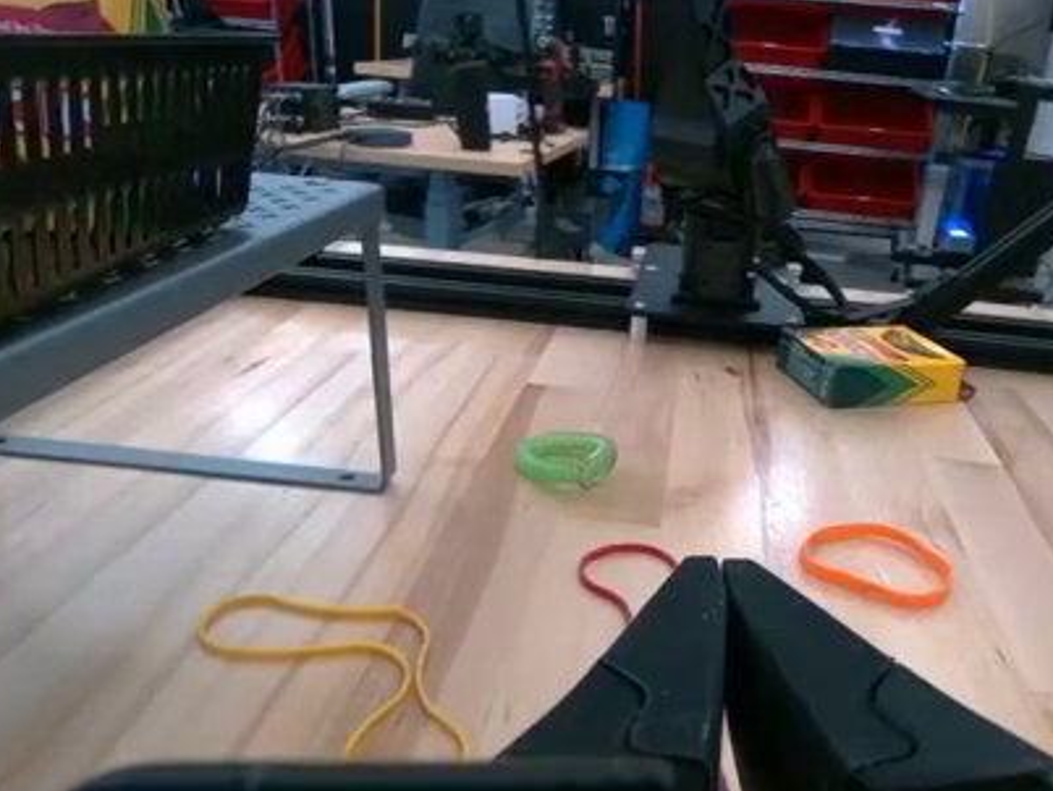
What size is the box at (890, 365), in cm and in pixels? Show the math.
Actual size: about 11.1 cm
Endpoints: (784, 370), (962, 363)
Apparent size = sqrt((962 - 784)^2 + (370 - 363)^2) = 178 px
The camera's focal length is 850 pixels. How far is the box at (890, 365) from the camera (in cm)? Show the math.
Depth = focal length * actual size / apparent size = 850 * 11.1 / 178 = 53.0 cm
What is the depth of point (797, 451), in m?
0.464
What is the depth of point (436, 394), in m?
0.498
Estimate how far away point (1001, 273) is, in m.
0.588
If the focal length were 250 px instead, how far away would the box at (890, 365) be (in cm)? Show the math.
Depth = focal length * actual size / apparent size = 250 * 11.1 / 178 = 15.6 cm
